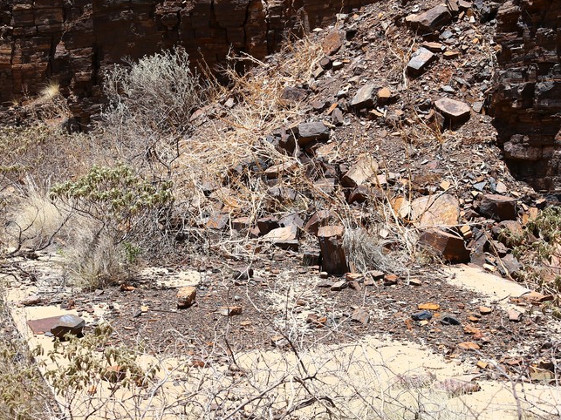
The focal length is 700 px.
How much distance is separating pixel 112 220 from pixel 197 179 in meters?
2.42

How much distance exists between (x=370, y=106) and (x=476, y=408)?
18.5 ft

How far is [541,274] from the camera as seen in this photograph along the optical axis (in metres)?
5.70

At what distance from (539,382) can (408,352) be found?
2.89 feet

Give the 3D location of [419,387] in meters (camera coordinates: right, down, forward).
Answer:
(0.75, 0.96, 3.76)

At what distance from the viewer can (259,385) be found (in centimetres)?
380

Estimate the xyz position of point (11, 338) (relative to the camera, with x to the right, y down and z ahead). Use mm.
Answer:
(-1724, 826, 4458)

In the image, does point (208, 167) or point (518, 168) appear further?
point (208, 167)

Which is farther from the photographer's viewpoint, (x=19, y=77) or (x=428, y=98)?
(x=19, y=77)

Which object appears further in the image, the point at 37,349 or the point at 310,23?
the point at 310,23

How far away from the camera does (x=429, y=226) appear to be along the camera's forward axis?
6.87 metres

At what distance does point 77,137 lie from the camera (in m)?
11.7

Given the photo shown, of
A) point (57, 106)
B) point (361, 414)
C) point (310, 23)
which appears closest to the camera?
point (361, 414)

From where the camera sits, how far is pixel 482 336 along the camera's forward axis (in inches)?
194

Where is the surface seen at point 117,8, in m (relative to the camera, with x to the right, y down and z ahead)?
(-2.87, -3.54, 12.46)

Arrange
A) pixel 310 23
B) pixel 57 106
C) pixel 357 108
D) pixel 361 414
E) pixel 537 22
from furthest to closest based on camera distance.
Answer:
pixel 57 106 → pixel 310 23 → pixel 357 108 → pixel 537 22 → pixel 361 414

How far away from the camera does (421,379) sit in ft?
13.3

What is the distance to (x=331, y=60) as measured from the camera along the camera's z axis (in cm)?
1031

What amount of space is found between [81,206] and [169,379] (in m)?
3.54

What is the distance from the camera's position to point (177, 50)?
11.8m

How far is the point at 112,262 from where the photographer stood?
6.26m

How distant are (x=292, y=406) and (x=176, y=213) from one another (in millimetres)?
4425

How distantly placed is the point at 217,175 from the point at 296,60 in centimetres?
292
